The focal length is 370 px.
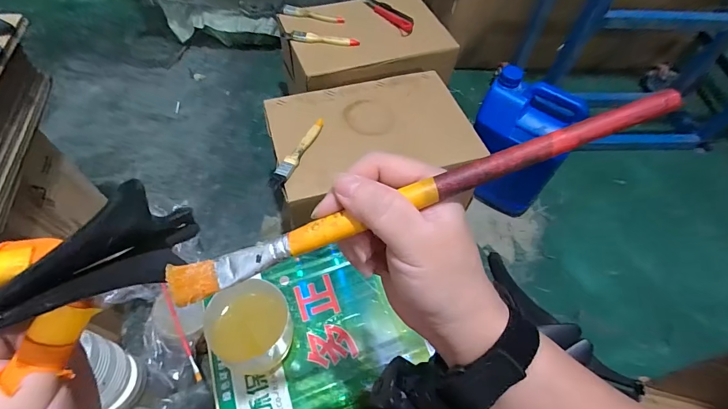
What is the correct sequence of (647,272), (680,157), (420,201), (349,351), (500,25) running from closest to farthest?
(420,201), (349,351), (647,272), (500,25), (680,157)

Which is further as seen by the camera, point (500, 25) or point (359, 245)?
point (500, 25)

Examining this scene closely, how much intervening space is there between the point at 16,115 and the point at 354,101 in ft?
1.62

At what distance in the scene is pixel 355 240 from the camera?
209 millimetres

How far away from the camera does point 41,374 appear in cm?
17.9

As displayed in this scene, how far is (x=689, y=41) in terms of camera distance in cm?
102.0

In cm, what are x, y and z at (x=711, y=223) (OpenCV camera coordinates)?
(100.1, 5.6, 106.5)

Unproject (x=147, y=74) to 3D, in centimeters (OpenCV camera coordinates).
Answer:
(-61.8, -37.2, 105.8)

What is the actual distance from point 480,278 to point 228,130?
915mm

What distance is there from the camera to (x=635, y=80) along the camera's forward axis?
1135 millimetres

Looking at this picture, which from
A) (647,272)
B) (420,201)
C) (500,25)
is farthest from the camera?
(500,25)

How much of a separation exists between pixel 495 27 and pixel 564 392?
950 millimetres

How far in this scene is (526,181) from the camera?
83.9 centimetres

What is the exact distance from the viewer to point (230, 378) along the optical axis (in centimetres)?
44.2

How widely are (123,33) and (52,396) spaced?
1.31m

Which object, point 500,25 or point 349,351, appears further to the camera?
point 500,25

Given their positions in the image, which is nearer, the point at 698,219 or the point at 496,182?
the point at 496,182

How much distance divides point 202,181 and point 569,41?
855 millimetres

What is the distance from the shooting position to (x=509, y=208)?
88.0cm

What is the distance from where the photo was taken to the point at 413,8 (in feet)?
2.72

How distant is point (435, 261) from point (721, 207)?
128.1 centimetres

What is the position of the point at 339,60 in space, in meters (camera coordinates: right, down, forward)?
(-0.053, -0.309, 0.794)

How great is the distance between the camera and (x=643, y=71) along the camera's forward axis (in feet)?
3.63
